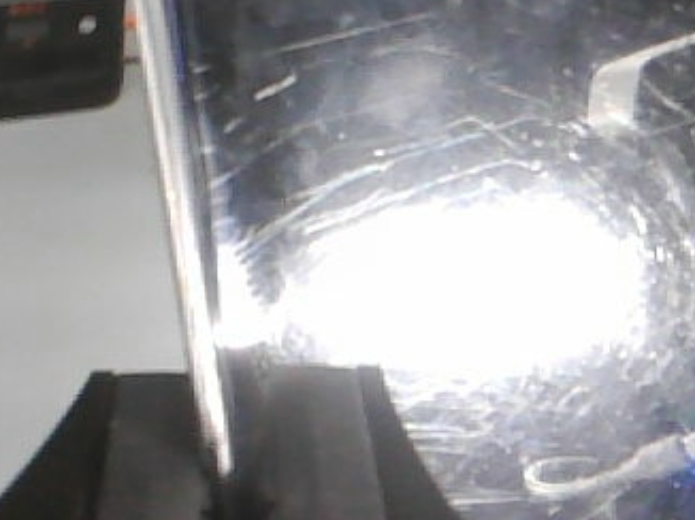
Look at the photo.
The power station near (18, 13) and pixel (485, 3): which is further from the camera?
The power station near (18, 13).
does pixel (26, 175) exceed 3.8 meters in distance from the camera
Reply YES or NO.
NO.
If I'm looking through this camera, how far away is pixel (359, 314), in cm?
About 18 centimeters.
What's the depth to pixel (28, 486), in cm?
About 9 centimeters.
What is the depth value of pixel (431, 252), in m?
About 0.19 meters.
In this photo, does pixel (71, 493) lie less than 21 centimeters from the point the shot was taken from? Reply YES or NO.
YES.
